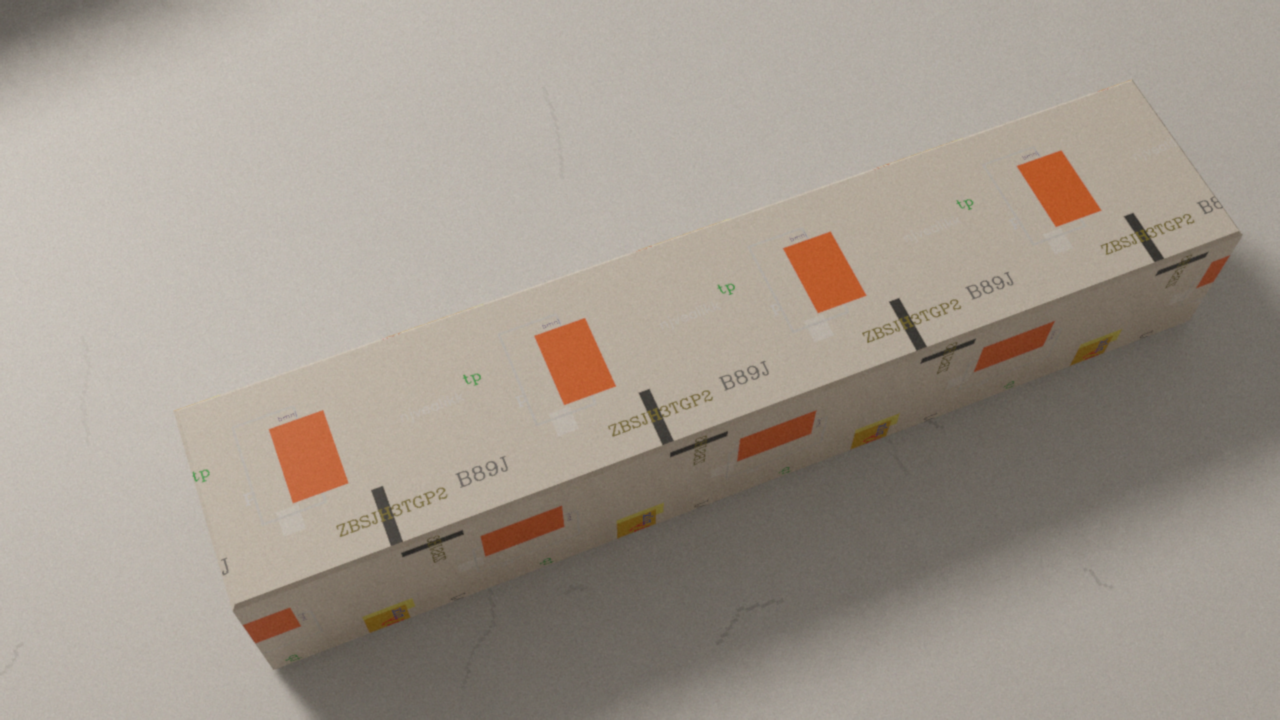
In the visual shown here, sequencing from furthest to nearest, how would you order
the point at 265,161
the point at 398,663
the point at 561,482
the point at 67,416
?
the point at 265,161 > the point at 67,416 > the point at 398,663 > the point at 561,482

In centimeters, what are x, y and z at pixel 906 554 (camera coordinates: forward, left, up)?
(30.4, -5.3, -3.9)

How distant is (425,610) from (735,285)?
0.284ft

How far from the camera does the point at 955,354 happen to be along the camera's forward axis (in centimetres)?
29.3

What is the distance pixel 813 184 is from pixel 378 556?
138mm

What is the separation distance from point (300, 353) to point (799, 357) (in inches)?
4.31

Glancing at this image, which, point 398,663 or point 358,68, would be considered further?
point 358,68

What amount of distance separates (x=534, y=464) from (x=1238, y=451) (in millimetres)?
147

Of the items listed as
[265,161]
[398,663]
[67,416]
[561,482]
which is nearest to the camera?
[561,482]

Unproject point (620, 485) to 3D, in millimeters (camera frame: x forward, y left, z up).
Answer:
(283, 4, -23)

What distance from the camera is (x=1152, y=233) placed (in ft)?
0.98

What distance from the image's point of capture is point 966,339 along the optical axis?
0.949 ft

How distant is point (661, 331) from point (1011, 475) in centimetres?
8.1

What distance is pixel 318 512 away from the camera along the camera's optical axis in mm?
271

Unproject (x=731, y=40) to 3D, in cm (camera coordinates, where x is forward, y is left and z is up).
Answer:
(36.7, -2.2, 7.6)

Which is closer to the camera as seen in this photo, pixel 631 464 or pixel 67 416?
pixel 631 464

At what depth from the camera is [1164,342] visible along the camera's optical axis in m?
0.33

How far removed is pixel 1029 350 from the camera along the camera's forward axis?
30.7 centimetres

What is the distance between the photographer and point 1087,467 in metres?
0.31

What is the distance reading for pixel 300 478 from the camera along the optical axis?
274mm

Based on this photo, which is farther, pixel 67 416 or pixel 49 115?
pixel 49 115

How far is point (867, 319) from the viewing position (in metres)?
0.29

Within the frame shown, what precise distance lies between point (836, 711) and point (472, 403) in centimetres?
9.0
